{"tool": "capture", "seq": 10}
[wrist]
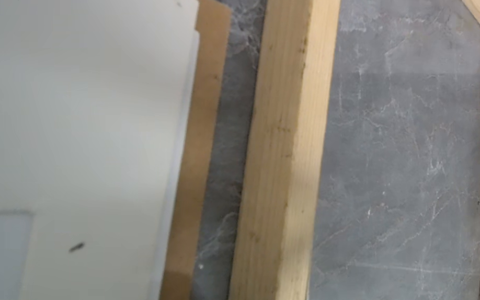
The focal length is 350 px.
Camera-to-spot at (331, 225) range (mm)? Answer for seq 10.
146
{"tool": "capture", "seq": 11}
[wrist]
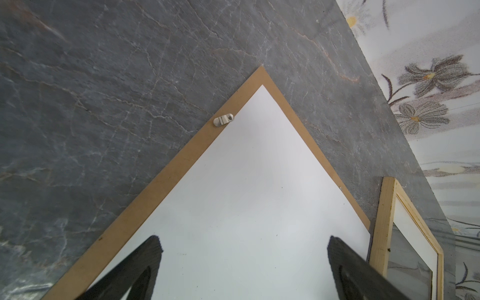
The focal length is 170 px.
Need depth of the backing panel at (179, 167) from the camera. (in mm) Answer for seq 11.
137
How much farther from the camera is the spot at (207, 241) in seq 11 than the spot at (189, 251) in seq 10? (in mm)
39
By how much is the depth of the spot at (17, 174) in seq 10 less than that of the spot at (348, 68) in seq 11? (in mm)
233
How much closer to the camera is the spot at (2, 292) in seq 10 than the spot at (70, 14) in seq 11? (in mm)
34
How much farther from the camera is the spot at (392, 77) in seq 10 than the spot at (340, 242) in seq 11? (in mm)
84
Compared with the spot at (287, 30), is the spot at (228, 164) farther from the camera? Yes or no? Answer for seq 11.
no
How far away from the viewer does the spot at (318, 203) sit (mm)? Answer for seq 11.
223
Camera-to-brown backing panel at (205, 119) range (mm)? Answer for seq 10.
102
